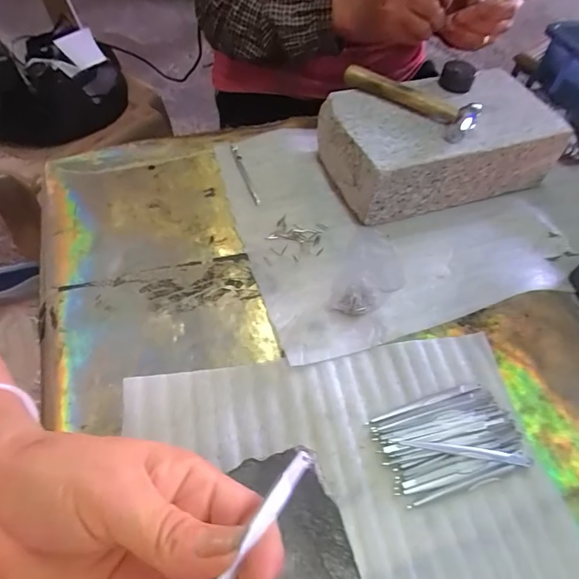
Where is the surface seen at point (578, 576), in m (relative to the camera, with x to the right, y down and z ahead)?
(0.198, 0.197, 0.283)

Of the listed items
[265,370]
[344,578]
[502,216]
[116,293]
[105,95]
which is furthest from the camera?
[105,95]

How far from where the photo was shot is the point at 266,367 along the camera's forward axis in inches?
14.01

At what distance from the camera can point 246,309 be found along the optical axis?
1.281 feet

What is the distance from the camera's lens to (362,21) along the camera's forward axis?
1.623 feet

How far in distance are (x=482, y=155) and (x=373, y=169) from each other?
0.122m

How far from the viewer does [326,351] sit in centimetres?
36.5

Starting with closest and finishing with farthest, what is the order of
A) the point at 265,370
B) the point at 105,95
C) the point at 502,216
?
the point at 265,370 → the point at 502,216 → the point at 105,95

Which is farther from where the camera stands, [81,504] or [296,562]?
[296,562]

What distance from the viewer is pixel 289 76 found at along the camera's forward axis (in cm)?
63.8

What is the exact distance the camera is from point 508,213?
477 mm

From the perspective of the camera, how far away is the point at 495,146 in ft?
1.403

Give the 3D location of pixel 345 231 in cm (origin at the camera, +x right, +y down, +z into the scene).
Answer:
(6.1, -6.4, 45.0)

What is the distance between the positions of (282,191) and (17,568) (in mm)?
408

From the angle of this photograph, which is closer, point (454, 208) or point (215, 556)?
point (215, 556)

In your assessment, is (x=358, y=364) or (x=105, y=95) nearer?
(x=358, y=364)

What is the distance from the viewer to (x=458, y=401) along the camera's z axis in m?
0.343

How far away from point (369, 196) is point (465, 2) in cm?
25.0

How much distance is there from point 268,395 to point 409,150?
0.275 meters

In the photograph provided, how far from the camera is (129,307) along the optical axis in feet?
1.266

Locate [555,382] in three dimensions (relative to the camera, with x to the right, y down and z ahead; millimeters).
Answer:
(237, 83, 368)

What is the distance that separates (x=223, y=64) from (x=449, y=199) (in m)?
0.450

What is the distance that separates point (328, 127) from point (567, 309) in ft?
1.032
